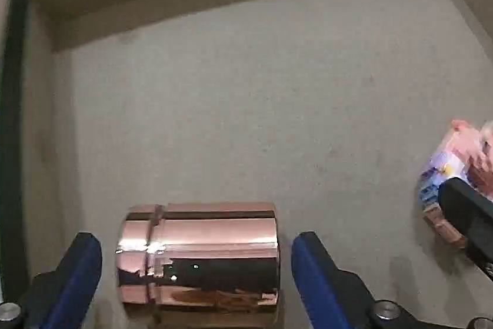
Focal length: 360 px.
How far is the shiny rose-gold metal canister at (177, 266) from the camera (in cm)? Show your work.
True span ≈ 5.0 cm
Edge pixels: (116, 267), (281, 265)
Span in pixels = sqrt((281 - 116)^2 + (267 - 265)^2) = 165 px
Distance = focal length * true span / span in pixels = 360 * 5.0 / 165 = 10.9 cm
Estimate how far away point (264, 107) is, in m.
0.17
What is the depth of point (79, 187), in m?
0.17
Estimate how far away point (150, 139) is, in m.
0.17
